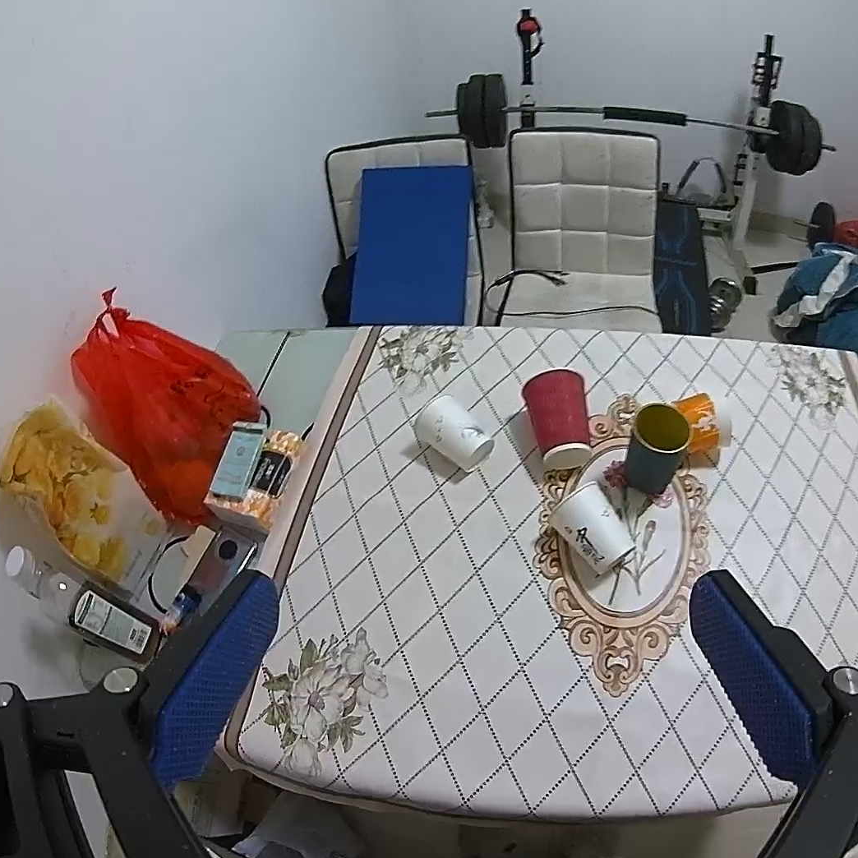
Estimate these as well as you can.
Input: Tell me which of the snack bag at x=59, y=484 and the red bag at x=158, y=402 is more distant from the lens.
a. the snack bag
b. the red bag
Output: b
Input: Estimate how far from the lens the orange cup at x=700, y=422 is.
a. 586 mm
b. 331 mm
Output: a
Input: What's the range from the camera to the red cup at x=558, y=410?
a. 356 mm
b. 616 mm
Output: b
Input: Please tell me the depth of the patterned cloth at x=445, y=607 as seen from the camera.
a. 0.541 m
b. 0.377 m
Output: a
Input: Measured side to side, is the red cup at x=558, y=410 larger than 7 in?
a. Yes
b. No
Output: b
